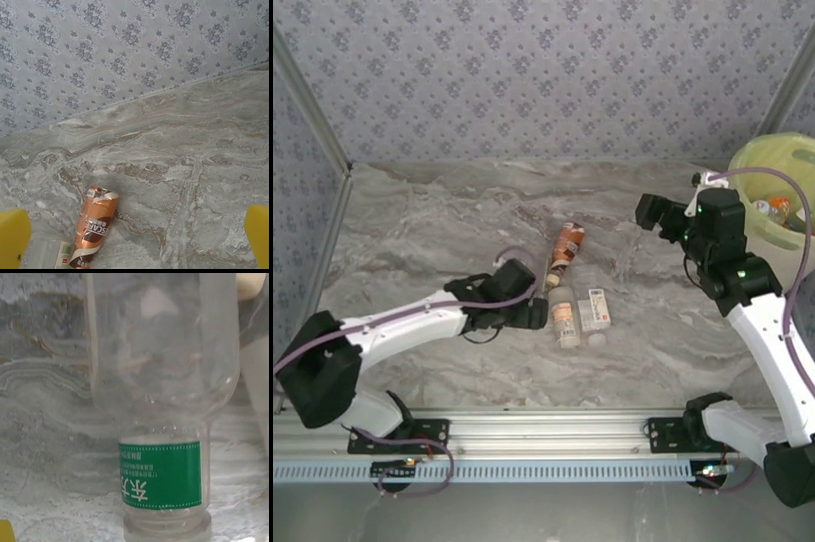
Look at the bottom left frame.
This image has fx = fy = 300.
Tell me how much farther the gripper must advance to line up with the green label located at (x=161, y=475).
2.9 centimeters
